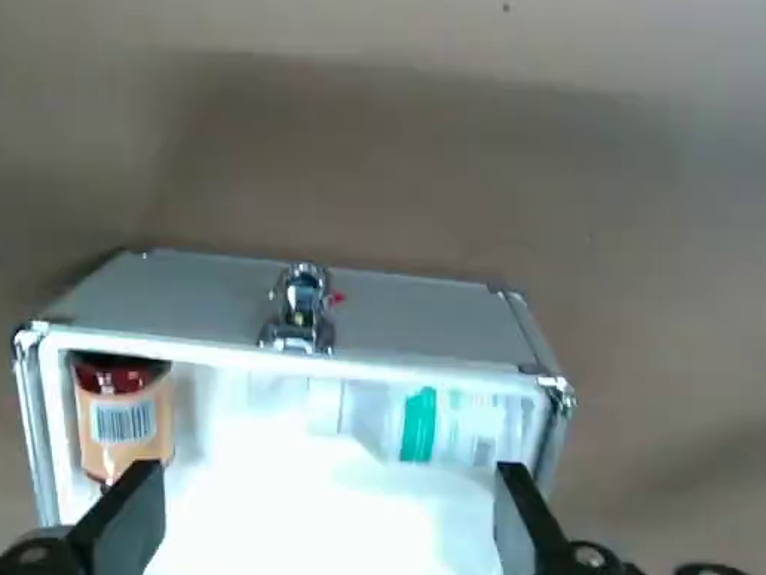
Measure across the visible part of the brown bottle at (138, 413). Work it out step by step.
Physical span ≈ 4.1 cm
Edges: (79, 419), (170, 410)
Apparent span = √((170 - 79)² + (419 - 410)²) = 91 px
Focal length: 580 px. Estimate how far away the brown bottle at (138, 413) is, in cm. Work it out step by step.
Distance from the camera = focal length × physical span / apparent span = 580 × 4.1 / 91 = 26.1 cm
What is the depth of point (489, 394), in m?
0.258
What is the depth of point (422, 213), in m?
0.346
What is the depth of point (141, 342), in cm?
25.2
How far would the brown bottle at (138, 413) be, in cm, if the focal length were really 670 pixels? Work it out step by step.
Distance from the camera = focal length × physical span / apparent span = 670 × 4.1 / 91 = 30.2 cm
